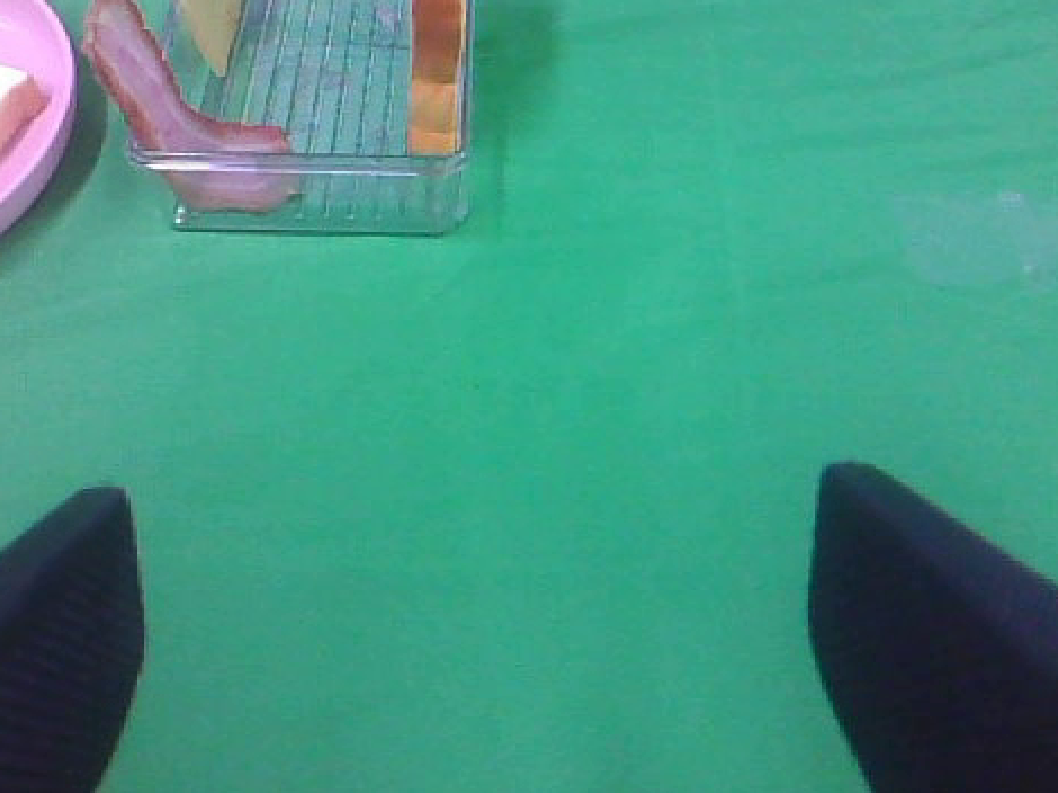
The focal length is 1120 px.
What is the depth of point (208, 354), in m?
0.432
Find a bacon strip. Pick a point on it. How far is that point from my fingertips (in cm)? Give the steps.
Where the fingertips would meet: pixel (463, 555), depth ≈ 12.0 cm
Bacon strip: pixel (124, 52), depth ≈ 43.4 cm
Forward = object depth - fingertip depth = 43.4 - 12.0 = 31.4 cm
Right of the fingertips ≈ -12.9 cm
Down from the fingertips ≈ -11.2 cm
Total distance = sqrt(forward^2 + right^2 + down^2) = sqrt(31.4^2 + (-12.9)^2 + (-11.2)^2) = 35.7 cm
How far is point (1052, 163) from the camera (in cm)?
49.6
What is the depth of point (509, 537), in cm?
38.4
